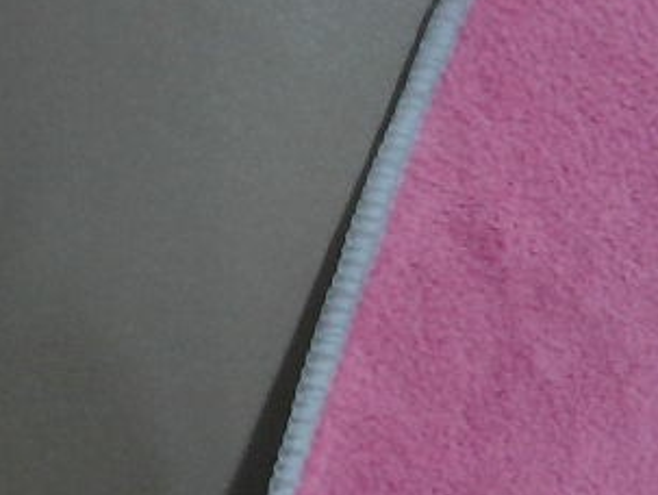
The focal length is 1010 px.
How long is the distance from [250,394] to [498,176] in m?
0.068

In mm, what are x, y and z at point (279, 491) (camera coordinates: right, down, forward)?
(-8, 41, 169)

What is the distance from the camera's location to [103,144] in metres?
0.162

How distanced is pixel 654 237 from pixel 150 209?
0.373ft

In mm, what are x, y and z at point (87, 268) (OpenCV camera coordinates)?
(-39, 3, 159)

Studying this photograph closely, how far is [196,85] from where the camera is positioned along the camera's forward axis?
0.566 ft

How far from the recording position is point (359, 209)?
187mm

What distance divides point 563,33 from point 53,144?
0.112 meters

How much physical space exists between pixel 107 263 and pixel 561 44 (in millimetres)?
109

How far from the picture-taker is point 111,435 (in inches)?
6.30

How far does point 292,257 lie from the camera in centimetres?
18.1

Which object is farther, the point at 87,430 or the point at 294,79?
the point at 294,79

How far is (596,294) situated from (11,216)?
0.395ft

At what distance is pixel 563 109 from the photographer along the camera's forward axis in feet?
0.704

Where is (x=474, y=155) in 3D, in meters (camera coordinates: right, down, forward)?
(0.028, -0.018, 0.202)

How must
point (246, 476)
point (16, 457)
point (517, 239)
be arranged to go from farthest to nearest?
point (517, 239)
point (246, 476)
point (16, 457)

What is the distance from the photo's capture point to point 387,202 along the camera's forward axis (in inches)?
7.49

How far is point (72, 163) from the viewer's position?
0.159m

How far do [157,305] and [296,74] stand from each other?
0.165ft

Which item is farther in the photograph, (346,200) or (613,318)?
(613,318)

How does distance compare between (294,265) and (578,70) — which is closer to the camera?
(294,265)

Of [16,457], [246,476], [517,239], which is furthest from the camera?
[517,239]

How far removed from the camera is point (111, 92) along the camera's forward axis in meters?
0.164
